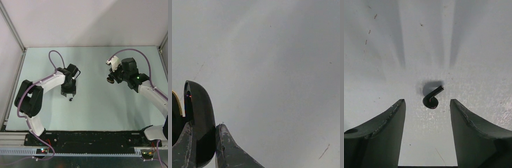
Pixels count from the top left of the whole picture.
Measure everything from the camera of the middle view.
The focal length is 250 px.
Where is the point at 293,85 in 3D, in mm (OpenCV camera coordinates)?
(49, 2, 355)

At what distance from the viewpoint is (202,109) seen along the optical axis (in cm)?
14.0

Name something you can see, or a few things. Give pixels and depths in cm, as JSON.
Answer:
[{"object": "black charging case", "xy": [178, 116], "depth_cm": 14.9}]

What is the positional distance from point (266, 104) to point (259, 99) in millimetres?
13

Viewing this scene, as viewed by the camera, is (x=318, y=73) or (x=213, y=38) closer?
(x=213, y=38)

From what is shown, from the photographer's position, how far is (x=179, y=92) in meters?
0.296

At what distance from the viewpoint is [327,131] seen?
369 millimetres

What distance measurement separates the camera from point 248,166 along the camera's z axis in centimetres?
8.3

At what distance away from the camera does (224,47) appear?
323mm

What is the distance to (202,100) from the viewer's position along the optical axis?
0.473 ft

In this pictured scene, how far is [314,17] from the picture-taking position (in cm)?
37.7

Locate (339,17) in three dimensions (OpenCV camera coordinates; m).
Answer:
(0.115, -0.095, 0.392)

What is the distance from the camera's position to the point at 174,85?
0.295 metres

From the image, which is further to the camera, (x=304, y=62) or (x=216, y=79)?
(x=304, y=62)

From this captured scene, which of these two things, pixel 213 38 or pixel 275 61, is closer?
pixel 213 38

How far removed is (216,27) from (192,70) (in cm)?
6.5

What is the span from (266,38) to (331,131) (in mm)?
158

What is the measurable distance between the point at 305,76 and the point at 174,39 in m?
0.183
